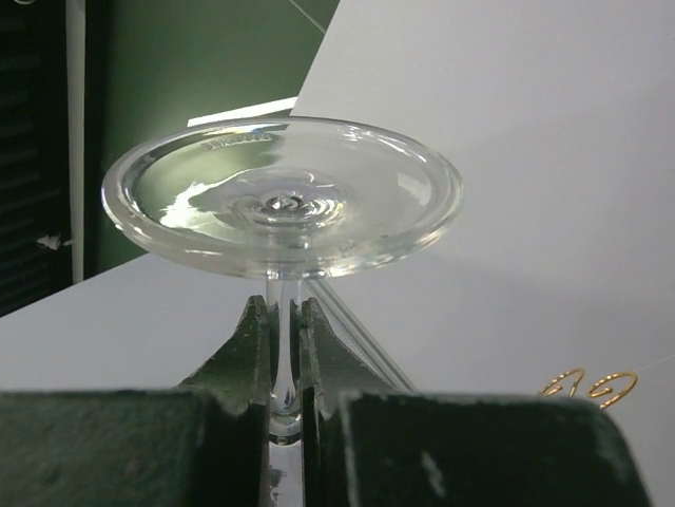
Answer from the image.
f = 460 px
Depth estimate for the spot at (541, 173), please. Give it in centimetres. Roughly is fine. Don't use digits.
Sixty-five centimetres

How much distance separates the camera from the spot at (14, 243) in centimetres? Roughly is fine. Don't use digits.
Two hundred nineteen centimetres

Say whether the spot at (102, 262) is located less than 100 centimetres from the camera that shot this.
No

Tell me the distance from the viewpoint to the spot at (107, 80). Give it in centimetres. Roughly is fine. Don't use digits.
One hundred sixty-four centimetres

Along the viewing direction, how far away is the spot at (50, 200) in centimetres? Roughly is fine. Don't use digits.
Two hundred thirteen centimetres

distance the spot at (14, 243) and the spot at (107, 80)
Give it in centimetres. Roughly is fine. Don't use digits.
One hundred fourteen centimetres

Work out how far the spot at (460, 303) is from the camera's viewpoint. Give it in centimetres. Roughly is fine. Don't use digits.
Eighty-two centimetres

